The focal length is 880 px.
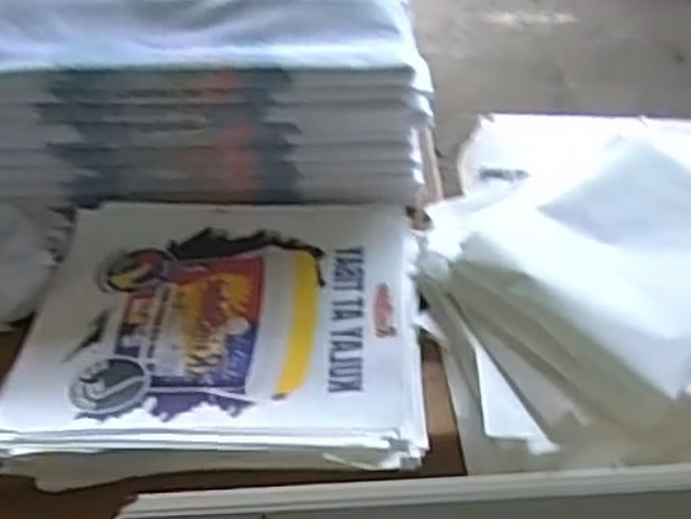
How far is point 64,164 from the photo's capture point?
3.738 feet

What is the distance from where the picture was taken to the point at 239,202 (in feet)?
3.82

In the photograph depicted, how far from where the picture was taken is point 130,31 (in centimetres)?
114.7

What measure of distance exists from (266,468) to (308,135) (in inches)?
17.10

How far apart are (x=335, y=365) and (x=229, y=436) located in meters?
0.12

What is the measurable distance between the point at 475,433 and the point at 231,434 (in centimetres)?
23.2

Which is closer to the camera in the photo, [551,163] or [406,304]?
[406,304]

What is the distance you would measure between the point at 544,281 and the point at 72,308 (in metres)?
0.51

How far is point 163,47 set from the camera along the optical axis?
1.13 m

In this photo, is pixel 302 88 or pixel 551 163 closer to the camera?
pixel 302 88

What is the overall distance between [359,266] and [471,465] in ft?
0.90

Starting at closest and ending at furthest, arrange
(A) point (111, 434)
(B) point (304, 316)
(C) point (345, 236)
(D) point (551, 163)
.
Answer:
1. (A) point (111, 434)
2. (B) point (304, 316)
3. (C) point (345, 236)
4. (D) point (551, 163)

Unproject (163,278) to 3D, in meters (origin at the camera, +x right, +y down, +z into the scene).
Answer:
(-0.197, 0.021, 1.025)

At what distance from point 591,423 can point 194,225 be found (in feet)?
1.72

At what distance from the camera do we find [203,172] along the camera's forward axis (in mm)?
1146

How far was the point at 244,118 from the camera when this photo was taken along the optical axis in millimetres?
1091

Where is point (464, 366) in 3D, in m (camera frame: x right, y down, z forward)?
(0.125, 0.113, 0.919)

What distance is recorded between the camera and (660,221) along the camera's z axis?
0.97 metres

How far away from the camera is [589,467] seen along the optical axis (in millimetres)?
813

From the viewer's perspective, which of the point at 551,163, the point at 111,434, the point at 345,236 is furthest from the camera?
the point at 551,163

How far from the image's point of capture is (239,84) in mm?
1070

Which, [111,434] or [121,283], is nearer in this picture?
[111,434]

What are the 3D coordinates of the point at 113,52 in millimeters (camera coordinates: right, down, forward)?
(-270, -246, 1103)
